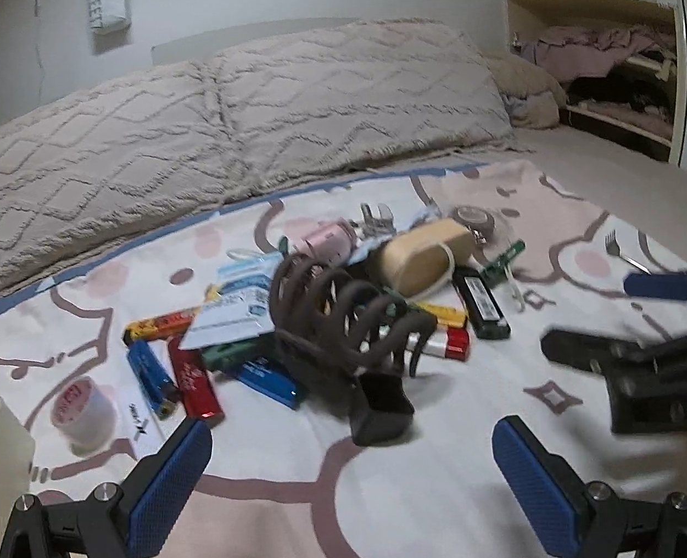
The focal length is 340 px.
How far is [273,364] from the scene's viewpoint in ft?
0.634

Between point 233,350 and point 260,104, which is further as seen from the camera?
point 260,104

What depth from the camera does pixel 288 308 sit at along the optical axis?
167 mm

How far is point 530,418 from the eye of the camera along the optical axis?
14.3 centimetres

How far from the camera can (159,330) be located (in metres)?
0.226

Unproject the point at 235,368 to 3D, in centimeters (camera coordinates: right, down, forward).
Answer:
(-6.6, 5.3, 19.3)

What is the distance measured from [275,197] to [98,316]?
22.4 cm

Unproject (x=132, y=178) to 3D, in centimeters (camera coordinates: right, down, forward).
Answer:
(-33.5, -17.2, 45.0)

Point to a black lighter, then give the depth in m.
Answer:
(482, 304), 0.217 m

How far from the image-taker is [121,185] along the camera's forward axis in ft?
1.449

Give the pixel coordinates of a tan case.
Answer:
(421, 262)

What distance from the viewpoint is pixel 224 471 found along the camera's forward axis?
0.462ft

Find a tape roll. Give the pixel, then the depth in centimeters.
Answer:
(84, 407), 14.9 centimeters

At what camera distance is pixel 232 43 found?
821 millimetres

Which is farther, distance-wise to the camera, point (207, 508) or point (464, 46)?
point (464, 46)

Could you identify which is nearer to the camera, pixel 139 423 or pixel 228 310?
pixel 139 423

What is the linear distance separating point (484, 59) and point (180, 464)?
3.227 ft

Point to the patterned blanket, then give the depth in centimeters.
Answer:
[407, 522], 11.0 centimeters

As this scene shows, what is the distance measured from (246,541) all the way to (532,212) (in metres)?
0.415

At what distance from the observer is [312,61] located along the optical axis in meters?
0.584

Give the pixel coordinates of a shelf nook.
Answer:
[605,67]

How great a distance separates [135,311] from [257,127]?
0.431m
